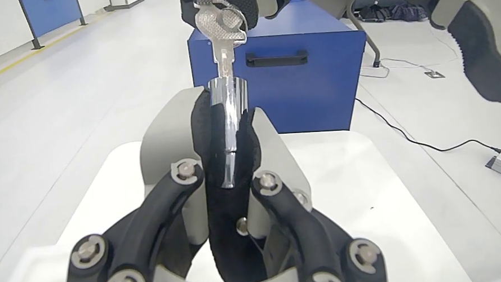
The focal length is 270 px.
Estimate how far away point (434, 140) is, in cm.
151.3
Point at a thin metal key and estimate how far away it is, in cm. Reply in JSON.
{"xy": [218, 20], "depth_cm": 14.1}
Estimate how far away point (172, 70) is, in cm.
263.6
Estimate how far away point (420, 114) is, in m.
1.743
